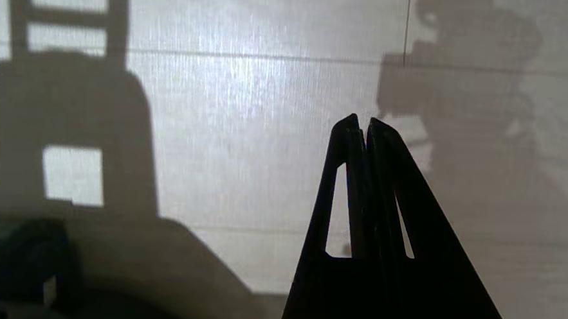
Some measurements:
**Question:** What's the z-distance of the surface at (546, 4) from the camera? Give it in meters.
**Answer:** 0.353 meters, roughly.

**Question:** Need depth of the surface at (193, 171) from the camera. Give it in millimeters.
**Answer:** About 455 millimeters.

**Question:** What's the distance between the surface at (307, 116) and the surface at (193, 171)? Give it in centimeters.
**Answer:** Approximately 13.6 centimeters.

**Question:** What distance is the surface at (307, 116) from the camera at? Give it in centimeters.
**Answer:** Looks like 41.9 centimeters.

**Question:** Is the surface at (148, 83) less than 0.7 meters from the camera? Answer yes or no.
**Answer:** Yes

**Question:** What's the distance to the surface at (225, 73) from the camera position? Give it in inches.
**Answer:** The depth is 16.5 inches.

